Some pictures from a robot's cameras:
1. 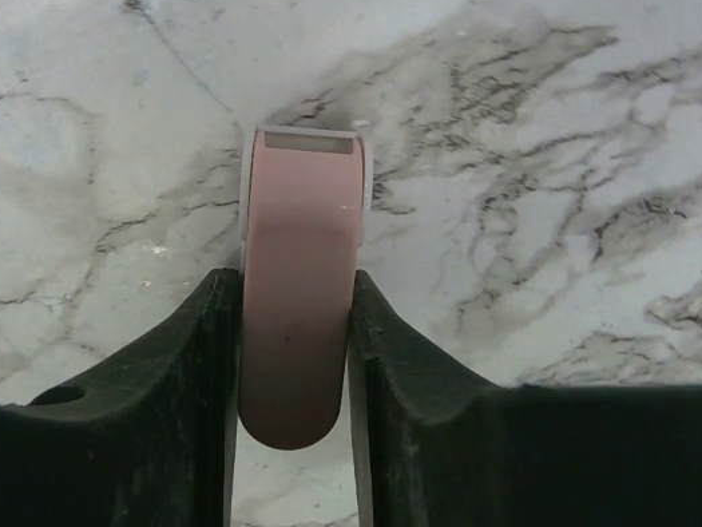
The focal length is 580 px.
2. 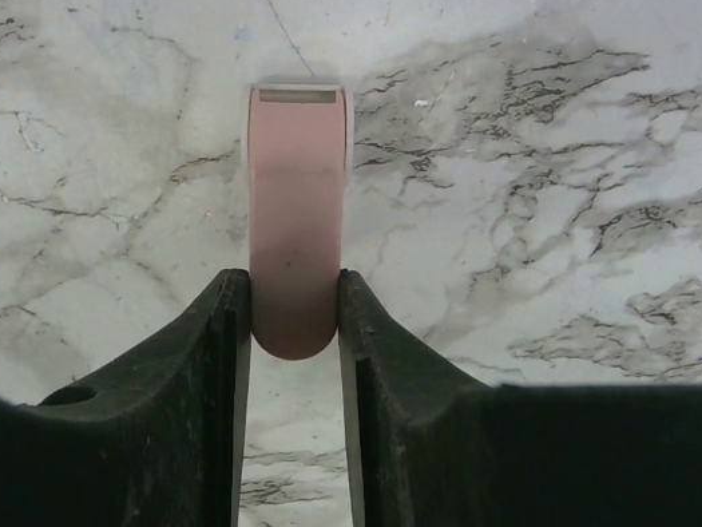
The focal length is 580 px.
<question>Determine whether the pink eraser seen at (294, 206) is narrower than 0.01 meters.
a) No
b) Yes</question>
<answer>a)</answer>
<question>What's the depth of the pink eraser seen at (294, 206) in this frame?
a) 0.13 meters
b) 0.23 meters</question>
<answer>a)</answer>
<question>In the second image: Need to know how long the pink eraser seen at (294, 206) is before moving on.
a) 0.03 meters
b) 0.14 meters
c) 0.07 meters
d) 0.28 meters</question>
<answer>c)</answer>
